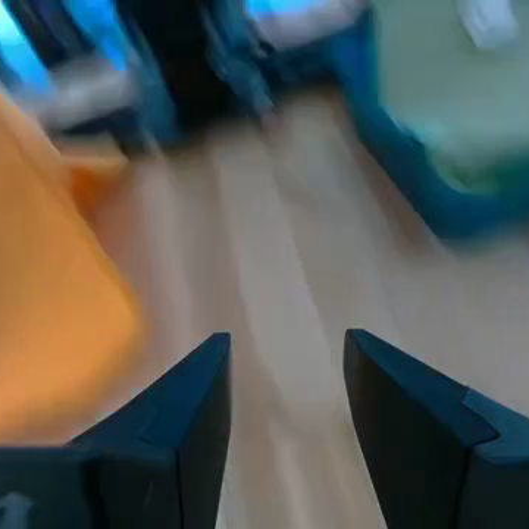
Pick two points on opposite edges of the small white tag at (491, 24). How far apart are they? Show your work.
True size ≈ 4.0 cm
Edges: (465, 24), (516, 24)
Size in pixels = 516 − 465 = 51 px
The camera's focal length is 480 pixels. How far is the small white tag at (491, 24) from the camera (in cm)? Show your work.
Distance = focal length × true size / size in pixels = 480 × 4.0 / 51 = 37.6 cm
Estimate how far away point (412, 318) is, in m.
0.29
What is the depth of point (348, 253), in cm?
32.3
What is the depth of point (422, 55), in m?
0.37
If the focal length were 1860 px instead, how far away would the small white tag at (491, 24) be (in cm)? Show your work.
Distance = focal length × true size / size in pixels = 1860 × 4.0 / 51 = 145.9 cm
